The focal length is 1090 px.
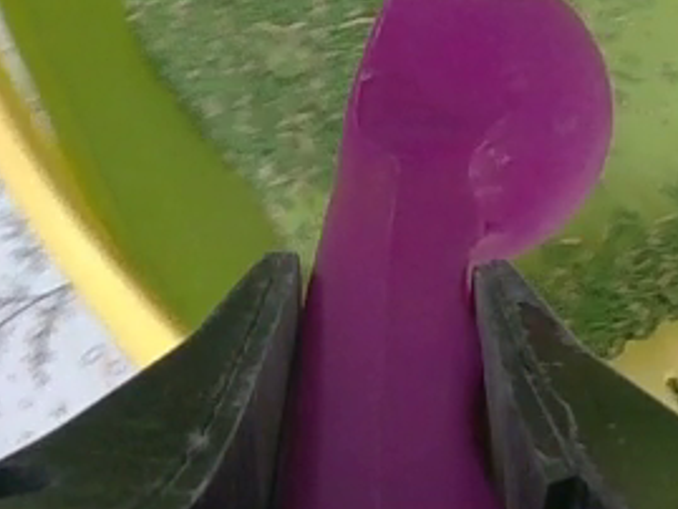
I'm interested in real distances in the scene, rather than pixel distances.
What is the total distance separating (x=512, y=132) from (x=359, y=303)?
0.158ft

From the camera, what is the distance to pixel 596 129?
17.1 centimetres

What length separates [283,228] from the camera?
1.378 ft

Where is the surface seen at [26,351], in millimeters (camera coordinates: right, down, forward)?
(-126, 38, 454)

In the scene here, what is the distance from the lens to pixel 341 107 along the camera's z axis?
39.9cm

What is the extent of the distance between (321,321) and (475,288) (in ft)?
0.063

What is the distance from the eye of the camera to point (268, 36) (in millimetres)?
405

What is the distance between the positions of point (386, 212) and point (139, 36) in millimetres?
288

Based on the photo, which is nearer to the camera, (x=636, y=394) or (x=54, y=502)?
(x=54, y=502)

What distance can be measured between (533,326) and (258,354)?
3.0 cm

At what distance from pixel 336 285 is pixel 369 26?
26.3cm

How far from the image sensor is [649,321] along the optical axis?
0.385m

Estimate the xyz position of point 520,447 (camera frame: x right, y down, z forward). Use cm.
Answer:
(1.5, 1.5, 8.9)

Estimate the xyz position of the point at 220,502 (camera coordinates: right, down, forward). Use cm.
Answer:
(-0.8, 1.7, 7.9)

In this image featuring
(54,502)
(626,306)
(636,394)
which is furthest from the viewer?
(626,306)

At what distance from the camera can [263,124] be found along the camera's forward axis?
1.354ft

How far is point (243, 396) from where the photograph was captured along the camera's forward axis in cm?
9.7

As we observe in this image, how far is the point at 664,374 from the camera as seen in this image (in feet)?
1.024

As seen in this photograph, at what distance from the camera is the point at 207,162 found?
0.412 metres

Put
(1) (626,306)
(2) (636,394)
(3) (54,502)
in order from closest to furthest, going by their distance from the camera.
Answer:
1. (3) (54,502)
2. (2) (636,394)
3. (1) (626,306)

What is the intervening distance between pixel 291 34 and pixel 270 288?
0.285m

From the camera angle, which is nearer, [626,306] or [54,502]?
[54,502]
